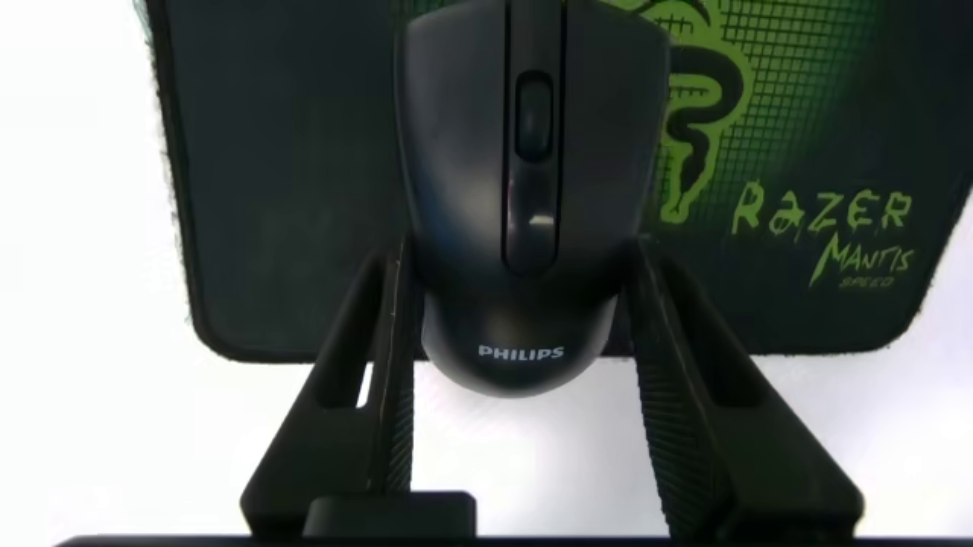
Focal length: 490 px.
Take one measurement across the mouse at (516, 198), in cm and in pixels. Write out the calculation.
Actual size ~ 5.3 cm
Edges: (406, 198), (646, 198)
Size in pixels = 646 - 406 = 240 px
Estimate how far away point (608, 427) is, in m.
0.202
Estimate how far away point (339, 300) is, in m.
0.164
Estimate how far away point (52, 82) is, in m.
0.131
